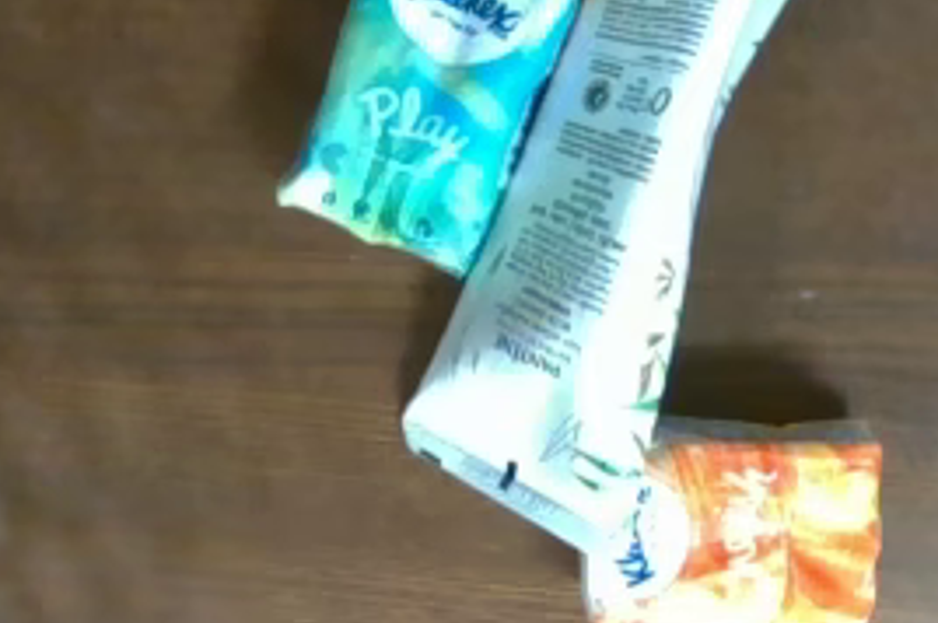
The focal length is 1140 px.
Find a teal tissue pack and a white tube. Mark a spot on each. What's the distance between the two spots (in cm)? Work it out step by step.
Teal tissue pack: at (456, 29), depth ≈ 26.7 cm
White tube: at (533, 407), depth ≈ 28.0 cm
Offset across the image ≈ 9.0 cm
Depth offset = 28.0 - 26.7 = 1.3 cm
Total distance = √(offset across the image² + depth offset²) = √(9.0² + 1.3²) = 9.1 cm
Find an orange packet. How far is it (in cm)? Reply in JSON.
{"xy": [743, 554], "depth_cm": 29.3}
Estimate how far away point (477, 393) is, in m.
0.290
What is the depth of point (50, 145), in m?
0.310
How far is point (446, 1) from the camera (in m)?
0.266
